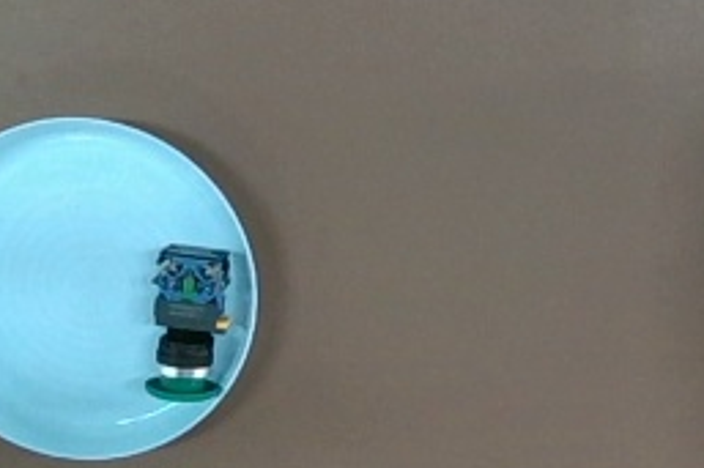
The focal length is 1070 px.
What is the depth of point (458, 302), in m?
0.57
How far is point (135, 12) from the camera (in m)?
0.55
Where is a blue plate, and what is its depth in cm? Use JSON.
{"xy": [42, 231], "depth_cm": 56.6}
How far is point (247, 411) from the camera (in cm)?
58.4
